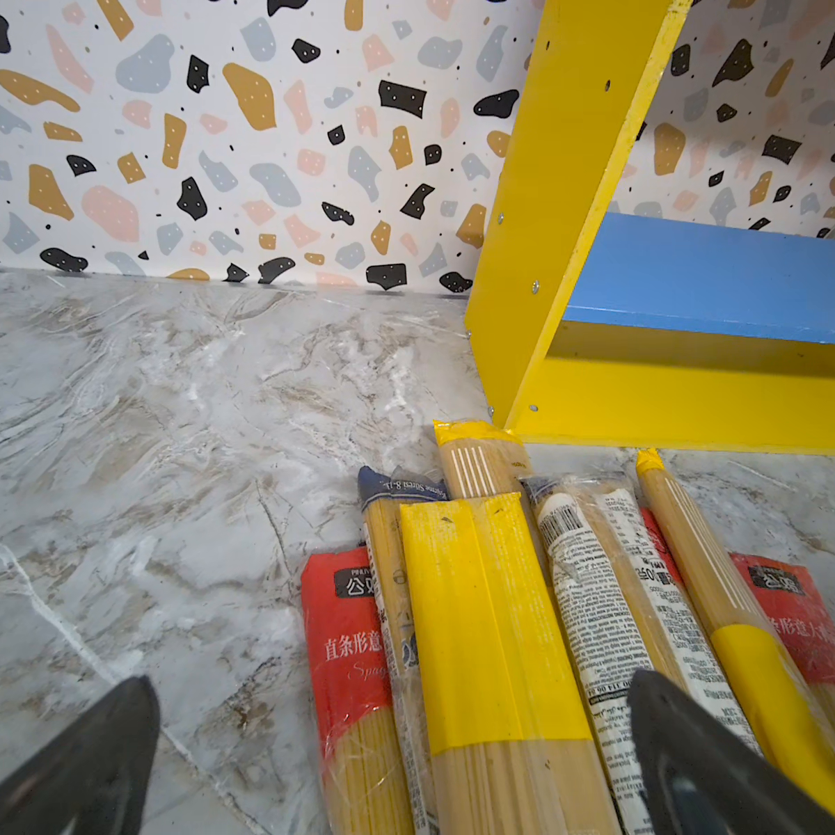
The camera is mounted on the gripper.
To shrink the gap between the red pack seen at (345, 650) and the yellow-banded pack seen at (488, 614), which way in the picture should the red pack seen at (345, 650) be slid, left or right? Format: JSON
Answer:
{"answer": "right"}
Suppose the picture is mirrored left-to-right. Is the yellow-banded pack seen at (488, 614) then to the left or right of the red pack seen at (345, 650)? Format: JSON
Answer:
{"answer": "left"}
